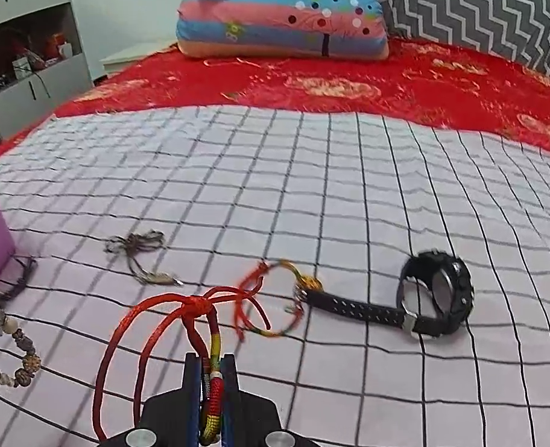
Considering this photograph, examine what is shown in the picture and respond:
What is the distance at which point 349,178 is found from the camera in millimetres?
457

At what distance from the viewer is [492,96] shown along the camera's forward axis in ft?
2.913

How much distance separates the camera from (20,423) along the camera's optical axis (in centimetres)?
18.9

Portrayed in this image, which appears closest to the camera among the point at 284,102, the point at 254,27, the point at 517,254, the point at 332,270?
the point at 332,270

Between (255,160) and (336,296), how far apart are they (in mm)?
261

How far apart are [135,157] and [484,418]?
1.693ft

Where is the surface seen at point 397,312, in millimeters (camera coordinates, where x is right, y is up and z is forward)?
(94, -63, 264)

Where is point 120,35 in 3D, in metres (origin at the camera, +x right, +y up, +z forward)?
(-0.876, 1.203, 1.941)

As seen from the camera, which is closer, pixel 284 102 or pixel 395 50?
pixel 284 102

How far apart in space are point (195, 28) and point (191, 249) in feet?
2.983

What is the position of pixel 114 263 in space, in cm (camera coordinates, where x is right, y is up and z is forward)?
(-15.0, -3.5, 32.6)

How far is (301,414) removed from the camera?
215 mm

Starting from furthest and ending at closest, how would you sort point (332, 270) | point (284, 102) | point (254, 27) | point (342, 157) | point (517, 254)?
point (254, 27) > point (284, 102) > point (342, 157) > point (517, 254) > point (332, 270)

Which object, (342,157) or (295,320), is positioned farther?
(342,157)

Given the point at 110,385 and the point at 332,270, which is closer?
the point at 110,385

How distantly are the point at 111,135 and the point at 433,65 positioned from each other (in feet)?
3.460

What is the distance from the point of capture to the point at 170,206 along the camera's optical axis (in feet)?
1.315

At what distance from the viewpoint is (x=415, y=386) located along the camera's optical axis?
0.231 m

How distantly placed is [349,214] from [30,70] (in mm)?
2202

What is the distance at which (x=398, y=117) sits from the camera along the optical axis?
2.143ft

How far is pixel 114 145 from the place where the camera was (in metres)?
0.557

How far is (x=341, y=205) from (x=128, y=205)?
23.9 centimetres

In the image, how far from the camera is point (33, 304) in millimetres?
281
